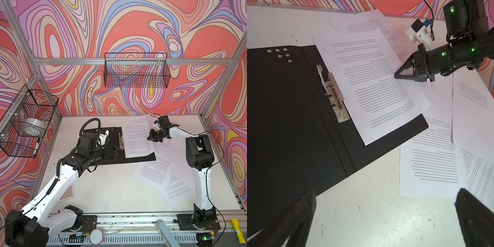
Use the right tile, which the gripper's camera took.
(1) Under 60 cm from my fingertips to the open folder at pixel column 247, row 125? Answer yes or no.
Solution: yes
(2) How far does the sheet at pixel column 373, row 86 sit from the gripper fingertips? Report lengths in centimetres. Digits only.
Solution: 31.9
